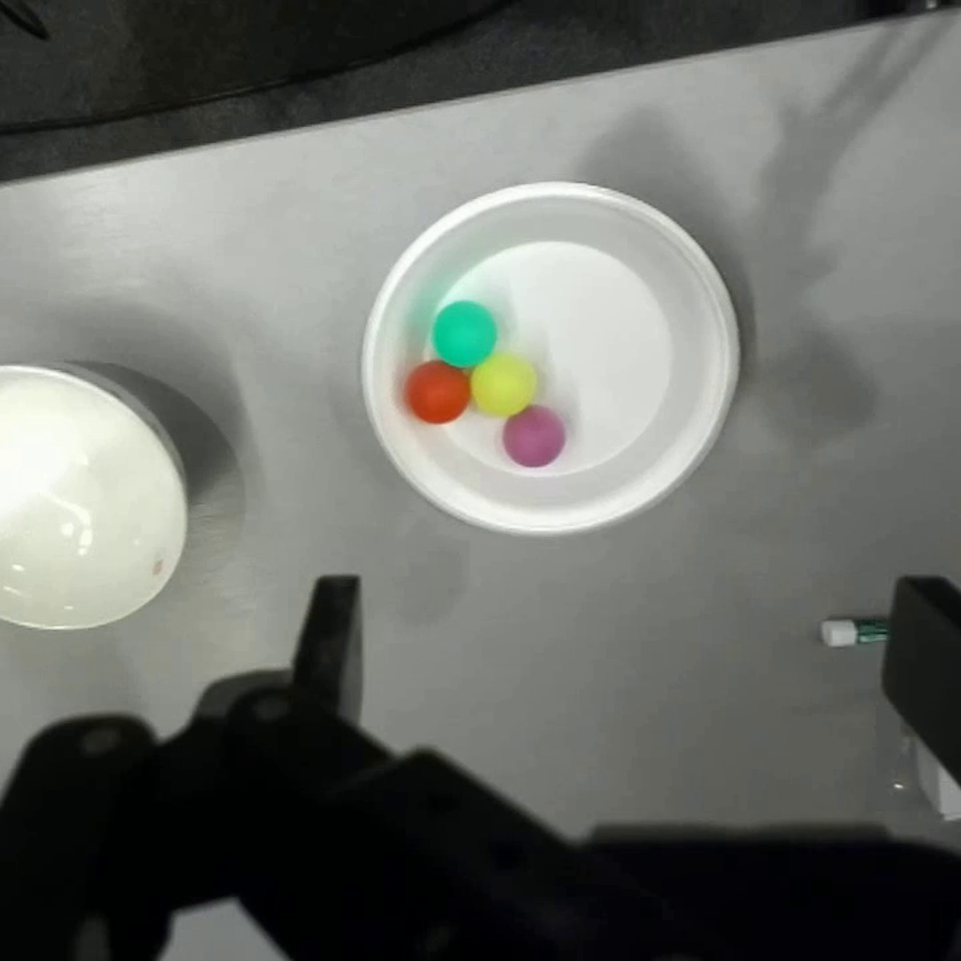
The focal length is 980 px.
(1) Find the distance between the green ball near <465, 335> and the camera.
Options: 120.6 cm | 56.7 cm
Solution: 56.7 cm
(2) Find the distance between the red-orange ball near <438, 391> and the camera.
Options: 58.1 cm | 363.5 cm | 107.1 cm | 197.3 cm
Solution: 58.1 cm
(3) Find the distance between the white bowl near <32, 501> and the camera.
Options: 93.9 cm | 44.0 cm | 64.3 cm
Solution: 64.3 cm
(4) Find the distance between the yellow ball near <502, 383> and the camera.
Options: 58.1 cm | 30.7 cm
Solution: 58.1 cm
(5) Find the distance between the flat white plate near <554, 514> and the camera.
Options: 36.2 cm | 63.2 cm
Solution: 63.2 cm
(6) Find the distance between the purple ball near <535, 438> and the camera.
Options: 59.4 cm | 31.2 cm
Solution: 59.4 cm
